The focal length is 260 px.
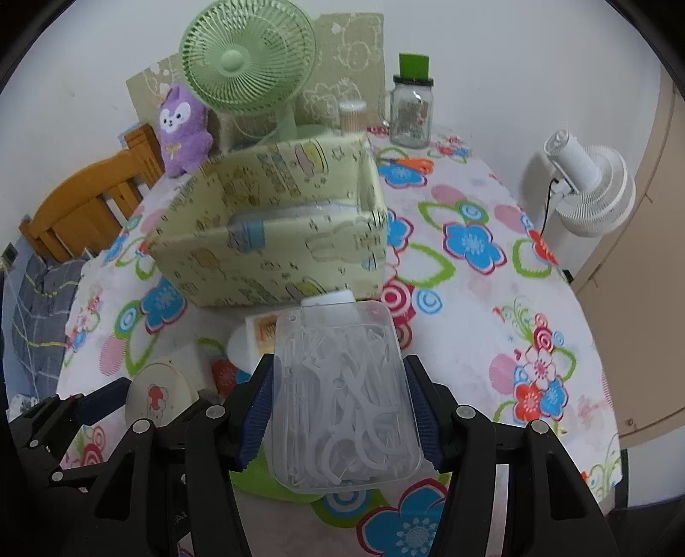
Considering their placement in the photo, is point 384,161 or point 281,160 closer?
point 281,160

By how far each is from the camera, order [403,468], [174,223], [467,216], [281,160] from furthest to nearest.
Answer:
[467,216] > [281,160] > [174,223] > [403,468]

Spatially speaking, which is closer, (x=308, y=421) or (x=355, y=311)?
(x=308, y=421)

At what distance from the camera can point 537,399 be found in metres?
0.169

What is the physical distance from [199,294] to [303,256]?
11.7cm

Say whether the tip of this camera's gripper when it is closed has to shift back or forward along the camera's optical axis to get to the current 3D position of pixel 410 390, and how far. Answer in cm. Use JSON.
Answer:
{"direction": "back", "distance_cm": 2.9}

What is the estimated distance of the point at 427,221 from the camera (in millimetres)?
302

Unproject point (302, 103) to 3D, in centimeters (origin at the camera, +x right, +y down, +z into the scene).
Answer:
(-8.3, -41.2, 46.3)

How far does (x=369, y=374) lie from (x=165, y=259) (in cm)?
18.0

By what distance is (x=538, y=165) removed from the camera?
55.4cm

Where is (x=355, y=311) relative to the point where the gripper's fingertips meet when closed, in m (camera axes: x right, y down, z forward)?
(0.006, -0.027, 0.002)

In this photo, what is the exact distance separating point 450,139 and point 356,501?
23.91 inches

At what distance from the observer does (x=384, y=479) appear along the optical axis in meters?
0.084

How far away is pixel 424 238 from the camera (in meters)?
0.285

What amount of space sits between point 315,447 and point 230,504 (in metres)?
0.051

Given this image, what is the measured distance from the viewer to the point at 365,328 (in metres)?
0.125

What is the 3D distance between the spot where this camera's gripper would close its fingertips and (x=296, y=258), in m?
0.093

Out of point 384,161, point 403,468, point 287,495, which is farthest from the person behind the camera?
point 384,161

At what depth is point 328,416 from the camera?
9.7 centimetres

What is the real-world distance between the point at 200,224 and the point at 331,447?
0.254m

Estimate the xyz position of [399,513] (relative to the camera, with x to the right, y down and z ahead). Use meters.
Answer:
(0.042, 0.157, 0.137)

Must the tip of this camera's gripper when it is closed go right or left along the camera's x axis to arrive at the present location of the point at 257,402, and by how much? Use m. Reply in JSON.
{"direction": "left", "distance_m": 0.030}

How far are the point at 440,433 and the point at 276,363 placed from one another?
7.5 centimetres

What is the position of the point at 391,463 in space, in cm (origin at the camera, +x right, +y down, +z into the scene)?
(2.0, 6.7, 8.8)

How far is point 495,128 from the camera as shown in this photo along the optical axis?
0.490 m

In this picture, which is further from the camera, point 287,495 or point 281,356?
point 287,495

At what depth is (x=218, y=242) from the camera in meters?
0.168
